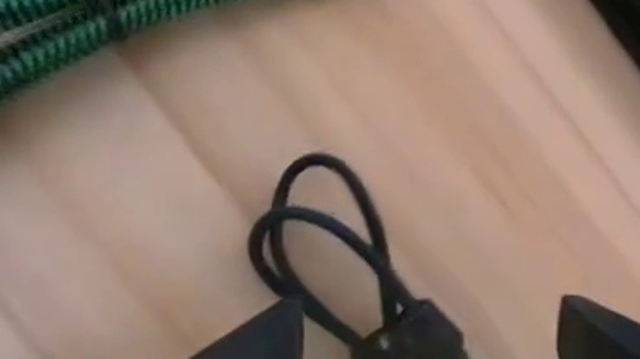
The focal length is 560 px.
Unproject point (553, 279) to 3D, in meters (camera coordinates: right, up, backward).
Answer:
(0.072, -0.031, -0.164)

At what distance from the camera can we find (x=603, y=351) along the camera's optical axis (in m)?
0.081

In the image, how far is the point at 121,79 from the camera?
0.504ft

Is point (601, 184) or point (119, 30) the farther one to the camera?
point (601, 184)

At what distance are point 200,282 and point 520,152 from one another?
10.4cm

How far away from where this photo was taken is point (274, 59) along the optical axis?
16.3cm

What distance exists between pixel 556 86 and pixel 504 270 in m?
0.065

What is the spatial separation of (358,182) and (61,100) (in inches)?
3.06

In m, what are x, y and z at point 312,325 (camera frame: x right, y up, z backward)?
(-0.002, -0.039, -0.148)

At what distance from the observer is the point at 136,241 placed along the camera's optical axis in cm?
14.5

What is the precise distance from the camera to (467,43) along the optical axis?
0.580ft

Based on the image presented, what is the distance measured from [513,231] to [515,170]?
1.9 centimetres

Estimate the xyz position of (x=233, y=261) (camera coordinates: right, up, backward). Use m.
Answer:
(-0.022, -0.022, -0.148)

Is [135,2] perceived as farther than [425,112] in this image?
No

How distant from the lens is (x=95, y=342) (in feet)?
0.453

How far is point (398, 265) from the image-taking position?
0.513 ft

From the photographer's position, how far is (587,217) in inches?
6.75

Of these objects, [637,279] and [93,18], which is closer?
[93,18]

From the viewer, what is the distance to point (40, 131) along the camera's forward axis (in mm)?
147

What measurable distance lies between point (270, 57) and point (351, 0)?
0.032 metres
